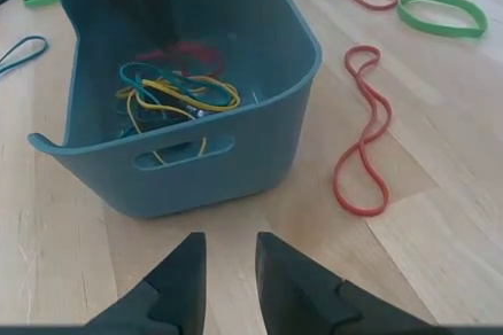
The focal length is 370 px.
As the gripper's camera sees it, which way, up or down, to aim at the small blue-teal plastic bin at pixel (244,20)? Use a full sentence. In image space, the end effector points at the small blue-teal plastic bin after moving up.
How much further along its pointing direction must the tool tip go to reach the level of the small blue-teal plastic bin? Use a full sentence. The approach depth from the fingertips to the small blue-teal plastic bin is about 23.2 centimetres.
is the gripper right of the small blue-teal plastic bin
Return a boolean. False
